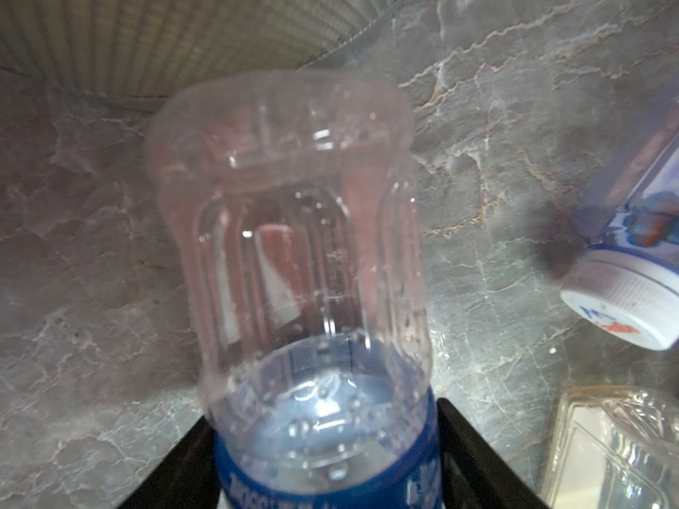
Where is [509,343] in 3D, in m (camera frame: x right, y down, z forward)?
(0.078, 0.038, 0.135)

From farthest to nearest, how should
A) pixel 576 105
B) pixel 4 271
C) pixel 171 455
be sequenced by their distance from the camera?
pixel 576 105 → pixel 4 271 → pixel 171 455

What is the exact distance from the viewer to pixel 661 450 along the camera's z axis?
16.1 centimetres

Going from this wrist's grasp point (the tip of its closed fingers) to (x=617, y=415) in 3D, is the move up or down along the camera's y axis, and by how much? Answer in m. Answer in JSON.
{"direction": "down", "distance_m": 0.027}

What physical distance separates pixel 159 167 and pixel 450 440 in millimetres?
123

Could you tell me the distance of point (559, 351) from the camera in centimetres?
14.0

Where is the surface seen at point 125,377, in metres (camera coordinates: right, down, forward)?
(-0.084, 0.045, 0.109)

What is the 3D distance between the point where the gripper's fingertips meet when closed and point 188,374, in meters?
0.060

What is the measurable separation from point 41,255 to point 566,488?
0.849 feet

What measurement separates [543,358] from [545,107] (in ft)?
0.343

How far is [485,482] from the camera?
0.212 ft

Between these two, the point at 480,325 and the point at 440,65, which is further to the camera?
the point at 480,325

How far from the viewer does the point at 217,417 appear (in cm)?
8.1

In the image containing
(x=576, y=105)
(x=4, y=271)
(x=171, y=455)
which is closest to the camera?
(x=171, y=455)

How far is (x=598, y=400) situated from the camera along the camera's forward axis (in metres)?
0.148

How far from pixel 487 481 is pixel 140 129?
13.7 cm

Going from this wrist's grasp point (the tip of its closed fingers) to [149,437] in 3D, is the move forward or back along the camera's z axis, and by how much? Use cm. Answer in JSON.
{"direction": "forward", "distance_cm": 2.1}

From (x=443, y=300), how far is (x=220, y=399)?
9.3 cm

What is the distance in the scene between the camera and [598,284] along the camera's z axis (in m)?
0.100

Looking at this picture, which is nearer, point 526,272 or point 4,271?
point 4,271

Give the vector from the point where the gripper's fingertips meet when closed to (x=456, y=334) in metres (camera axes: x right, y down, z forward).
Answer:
(0.056, -0.017, 0.035)

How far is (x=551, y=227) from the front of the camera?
0.128m

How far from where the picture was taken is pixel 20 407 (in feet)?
0.345

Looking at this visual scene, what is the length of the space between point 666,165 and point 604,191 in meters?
0.031

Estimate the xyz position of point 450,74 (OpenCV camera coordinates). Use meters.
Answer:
(0.042, -0.064, 0.110)

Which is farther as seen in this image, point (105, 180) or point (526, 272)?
point (526, 272)

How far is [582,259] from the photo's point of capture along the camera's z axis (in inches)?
4.40
